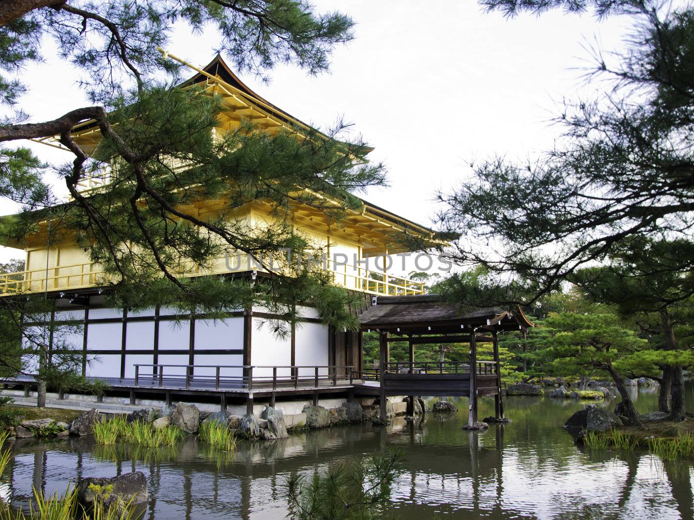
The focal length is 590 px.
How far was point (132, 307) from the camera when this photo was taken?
6.08 m

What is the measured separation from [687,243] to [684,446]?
7.18 meters

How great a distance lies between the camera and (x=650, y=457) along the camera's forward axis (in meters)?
9.90

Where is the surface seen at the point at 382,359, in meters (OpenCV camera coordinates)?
(0.93, 2.59, 15.35)

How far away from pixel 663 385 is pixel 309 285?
476 inches

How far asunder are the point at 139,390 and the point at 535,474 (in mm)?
9801

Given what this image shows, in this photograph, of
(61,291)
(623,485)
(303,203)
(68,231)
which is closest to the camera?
(303,203)

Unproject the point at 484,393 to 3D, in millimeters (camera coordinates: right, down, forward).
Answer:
(3398, 3308, 14641)

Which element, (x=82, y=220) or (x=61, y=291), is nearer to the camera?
(x=82, y=220)

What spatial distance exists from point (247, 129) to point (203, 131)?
0.75m

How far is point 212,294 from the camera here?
541cm

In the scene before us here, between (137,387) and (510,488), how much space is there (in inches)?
386

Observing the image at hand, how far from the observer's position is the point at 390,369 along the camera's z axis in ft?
55.2

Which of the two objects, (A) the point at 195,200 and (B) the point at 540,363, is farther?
(B) the point at 540,363

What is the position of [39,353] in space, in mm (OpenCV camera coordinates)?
(-2756, 838, 5219)

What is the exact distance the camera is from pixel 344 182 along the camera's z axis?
188 inches

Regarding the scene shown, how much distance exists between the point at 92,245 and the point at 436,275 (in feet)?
11.3

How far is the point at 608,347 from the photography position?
44.8ft

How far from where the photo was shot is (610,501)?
7.08 meters

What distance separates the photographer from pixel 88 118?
4183mm

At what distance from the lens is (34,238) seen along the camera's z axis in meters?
17.2

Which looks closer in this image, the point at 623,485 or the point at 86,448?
the point at 623,485

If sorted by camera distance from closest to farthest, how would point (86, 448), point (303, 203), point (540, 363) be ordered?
point (303, 203), point (86, 448), point (540, 363)
